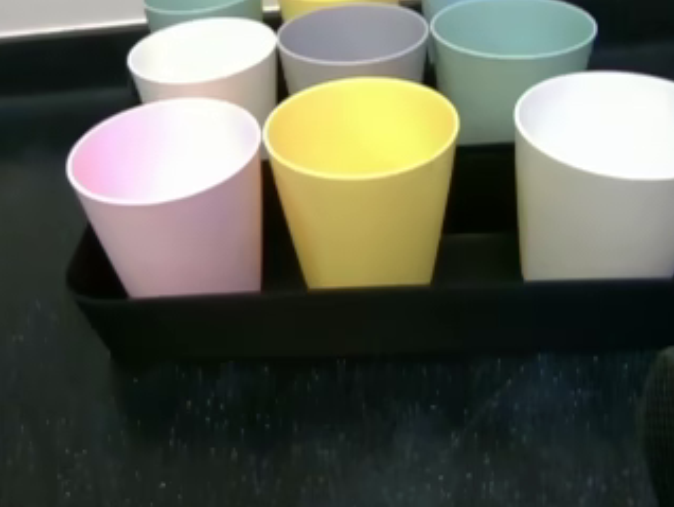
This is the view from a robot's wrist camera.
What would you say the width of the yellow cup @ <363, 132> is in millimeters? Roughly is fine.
65 mm
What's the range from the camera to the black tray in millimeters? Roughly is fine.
265 mm
